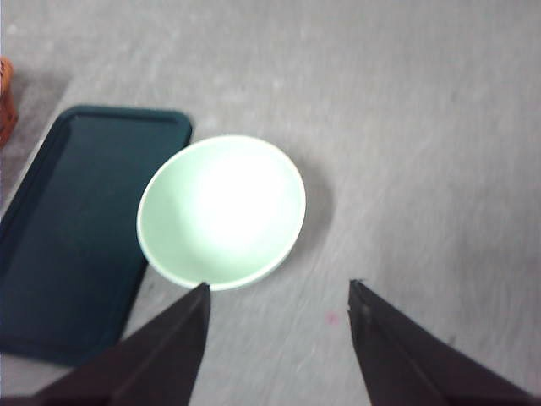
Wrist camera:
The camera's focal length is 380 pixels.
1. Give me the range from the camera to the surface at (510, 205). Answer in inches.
13.1 inches
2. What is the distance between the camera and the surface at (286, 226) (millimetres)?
335 millimetres
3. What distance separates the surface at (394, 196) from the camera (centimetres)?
35.0 centimetres
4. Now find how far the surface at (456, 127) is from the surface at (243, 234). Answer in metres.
0.232 metres
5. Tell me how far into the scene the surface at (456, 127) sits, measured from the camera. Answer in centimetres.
37.7 centimetres
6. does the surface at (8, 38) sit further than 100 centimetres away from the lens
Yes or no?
no
